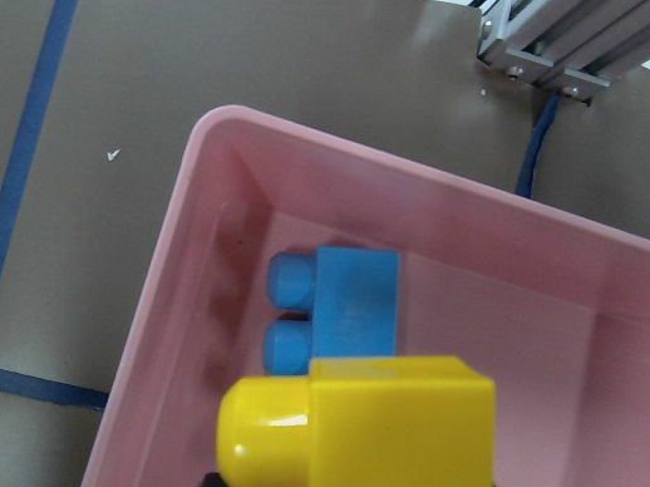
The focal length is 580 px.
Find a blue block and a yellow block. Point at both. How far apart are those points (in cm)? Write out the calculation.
Blue block: at (345, 286), depth ≈ 25.9 cm
Yellow block: at (384, 439), depth ≈ 11.6 cm
Offset in the image plane ≈ 3.0 cm
Depth offset = 25.9 − 11.6 = 14.3 cm
Total distance = √(offset in the image plane² + depth offset²) = √(3.0² + 14.3²) = 14.6 cm
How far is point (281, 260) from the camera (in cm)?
26.5
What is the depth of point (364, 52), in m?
0.30
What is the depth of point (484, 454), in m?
0.12
